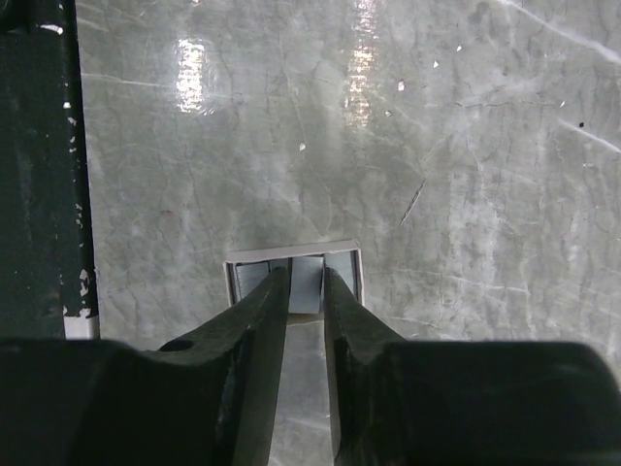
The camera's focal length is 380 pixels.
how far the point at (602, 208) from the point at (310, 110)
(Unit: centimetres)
13.6
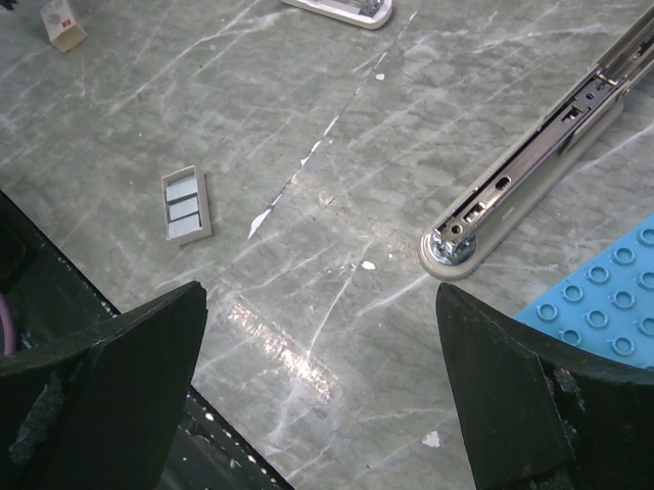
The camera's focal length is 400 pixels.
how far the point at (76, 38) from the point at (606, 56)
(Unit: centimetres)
45.8
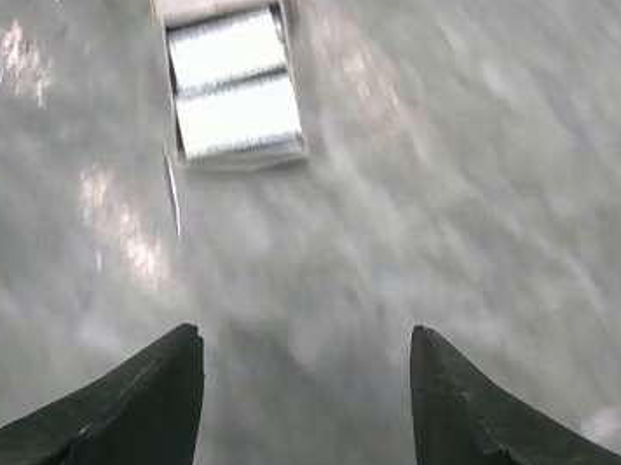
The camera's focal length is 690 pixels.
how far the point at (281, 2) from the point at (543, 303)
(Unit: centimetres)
9.5
